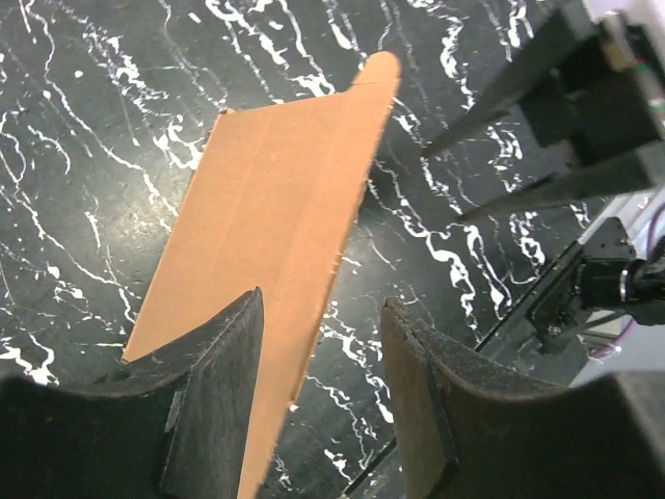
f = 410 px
What is the distance between the camera and pixel column 602, row 204?
[A] 52.4 centimeters [B] 106.1 centimeters [C] 36.8 centimeters [D] 74.6 centimeters

A

Determine whether pixel column 213, row 419 is positioned farther from the camera than pixel column 84, row 284.
[A] Yes [B] No

B

Could you estimate how far pixel column 328, row 54 is from the camera?
[A] 37.8 centimeters [B] 78.4 centimeters

A

Tell me the distance from the viewpoint to pixel column 182, row 297.
[A] 25.9 centimeters [B] 13.6 centimeters

A

Depth ordering question: pixel column 16, row 182 in front of pixel column 231, row 363 relative to the camera?
[A] Yes [B] No

B

Determine the distance from pixel column 602, row 204 to pixel column 213, row 419.
[A] 419.6 centimeters [B] 218.4 centimeters [C] 113.7 centimeters [D] 59.2 centimeters

D

